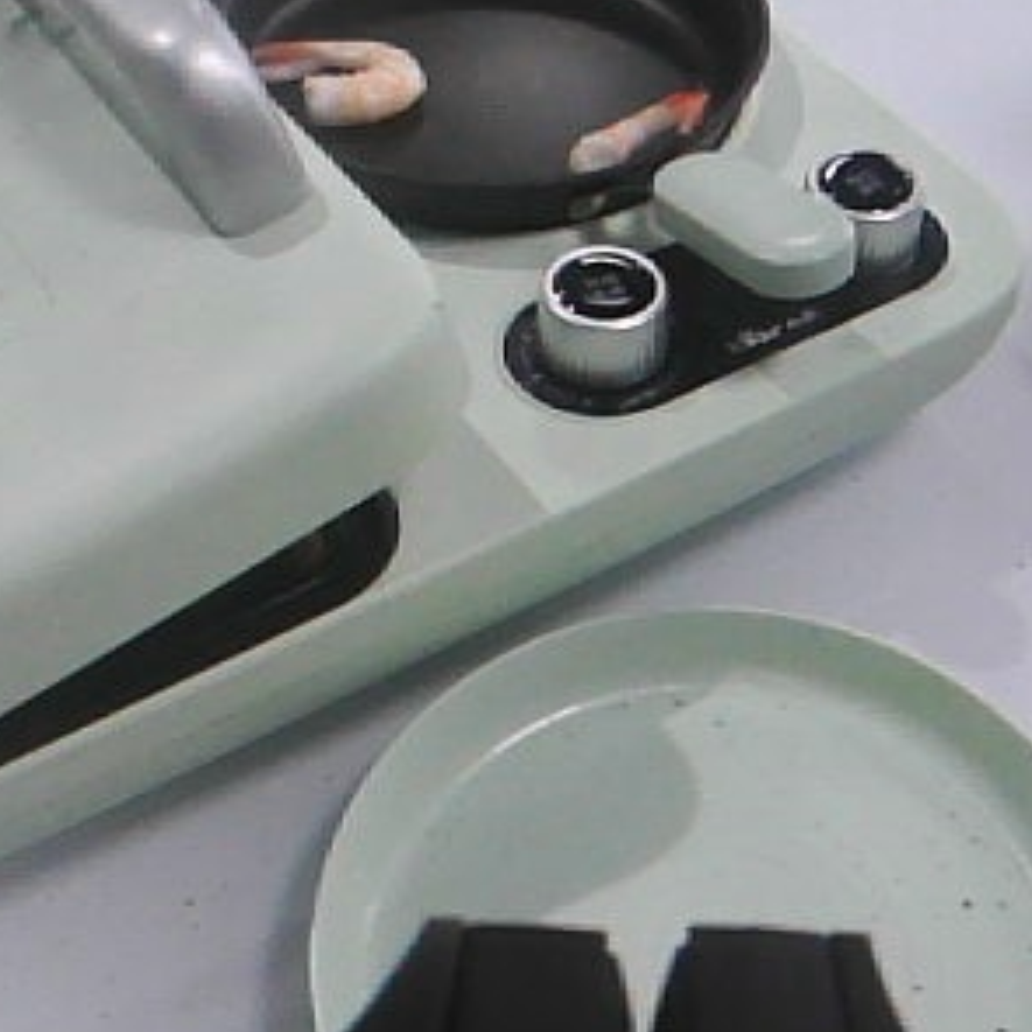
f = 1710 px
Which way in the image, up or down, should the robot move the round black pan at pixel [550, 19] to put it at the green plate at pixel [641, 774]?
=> down
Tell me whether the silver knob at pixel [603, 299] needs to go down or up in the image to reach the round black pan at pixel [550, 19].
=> up
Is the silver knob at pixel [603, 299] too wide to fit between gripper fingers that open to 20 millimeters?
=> yep
